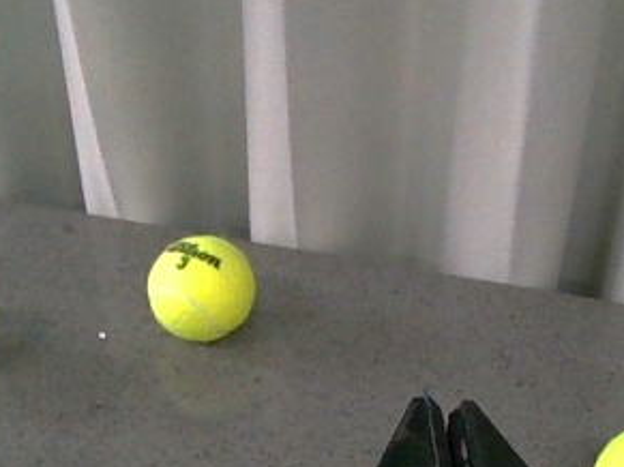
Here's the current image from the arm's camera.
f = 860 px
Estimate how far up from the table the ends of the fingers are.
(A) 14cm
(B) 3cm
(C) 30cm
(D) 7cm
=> (C) 30cm
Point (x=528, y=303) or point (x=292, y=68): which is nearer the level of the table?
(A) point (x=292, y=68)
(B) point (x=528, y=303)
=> (B) point (x=528, y=303)
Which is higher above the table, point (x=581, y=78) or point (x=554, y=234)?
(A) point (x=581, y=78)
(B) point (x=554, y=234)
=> (A) point (x=581, y=78)
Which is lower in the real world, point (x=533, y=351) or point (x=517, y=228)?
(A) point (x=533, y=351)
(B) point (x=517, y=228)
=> (A) point (x=533, y=351)
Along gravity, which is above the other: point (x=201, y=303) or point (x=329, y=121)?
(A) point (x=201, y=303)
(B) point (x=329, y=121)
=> (B) point (x=329, y=121)
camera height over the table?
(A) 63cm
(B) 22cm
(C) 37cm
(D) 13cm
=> (C) 37cm
